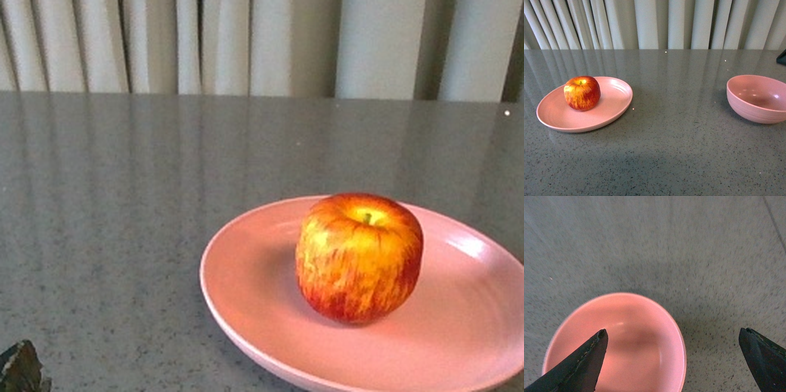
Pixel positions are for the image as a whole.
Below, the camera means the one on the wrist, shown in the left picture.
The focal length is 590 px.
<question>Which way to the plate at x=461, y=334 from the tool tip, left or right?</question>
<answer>right</answer>
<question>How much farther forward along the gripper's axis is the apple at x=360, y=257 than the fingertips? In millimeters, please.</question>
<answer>177mm</answer>
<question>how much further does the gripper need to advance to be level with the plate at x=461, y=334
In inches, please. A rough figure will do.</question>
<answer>7in</answer>
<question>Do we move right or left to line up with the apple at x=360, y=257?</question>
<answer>right</answer>
